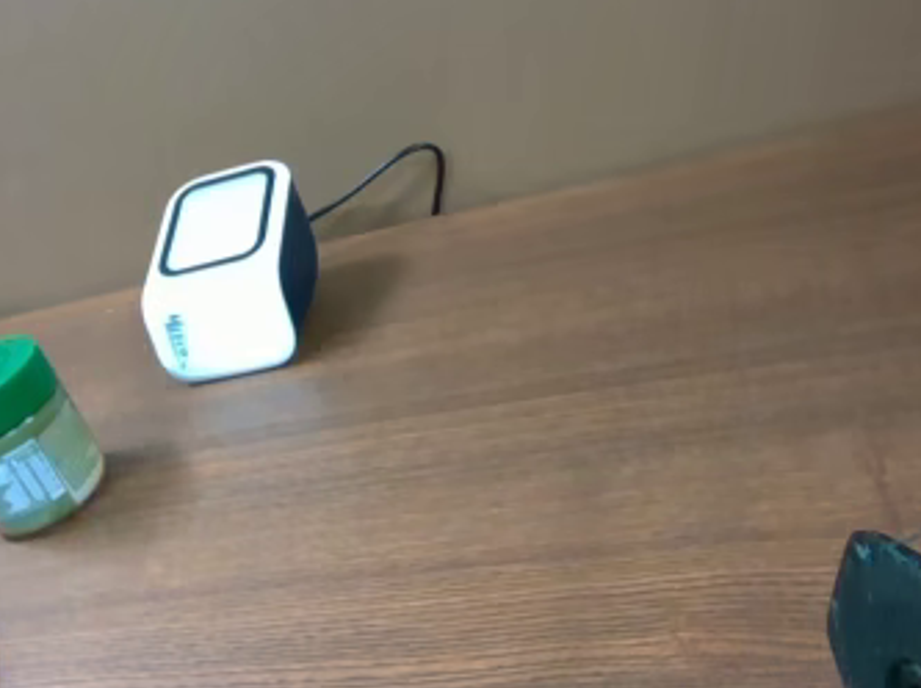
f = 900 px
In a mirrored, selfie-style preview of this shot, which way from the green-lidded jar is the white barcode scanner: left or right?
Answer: Left
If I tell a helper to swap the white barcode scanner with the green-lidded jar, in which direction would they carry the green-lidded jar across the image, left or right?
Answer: Right
